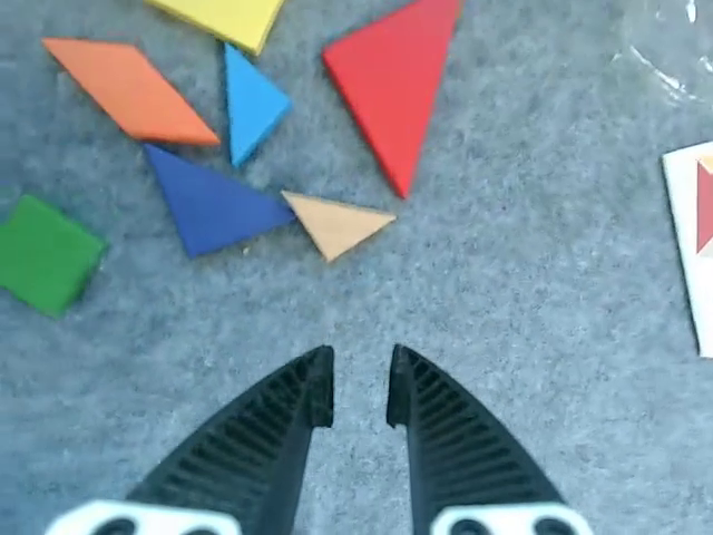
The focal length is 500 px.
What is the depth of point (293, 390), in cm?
10.8
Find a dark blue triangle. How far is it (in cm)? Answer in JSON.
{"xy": [207, 203], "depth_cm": 20.0}
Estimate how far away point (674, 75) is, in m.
0.227
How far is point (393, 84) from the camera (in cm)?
20.5
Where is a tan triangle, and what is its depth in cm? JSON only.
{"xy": [334, 223], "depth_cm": 20.1}
